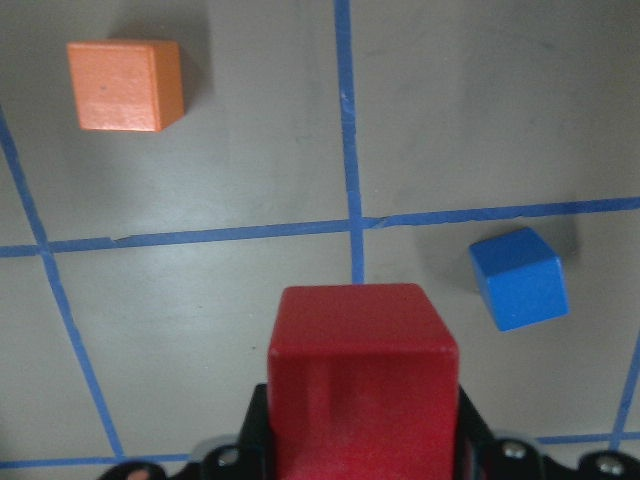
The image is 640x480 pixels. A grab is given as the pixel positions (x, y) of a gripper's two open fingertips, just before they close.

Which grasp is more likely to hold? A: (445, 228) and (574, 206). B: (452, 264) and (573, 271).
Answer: B

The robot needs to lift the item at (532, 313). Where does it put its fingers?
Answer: [[465, 288], [562, 261]]

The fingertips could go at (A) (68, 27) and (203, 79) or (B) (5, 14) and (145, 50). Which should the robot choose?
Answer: A

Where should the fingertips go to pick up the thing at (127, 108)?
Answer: [[131, 5], [137, 150]]

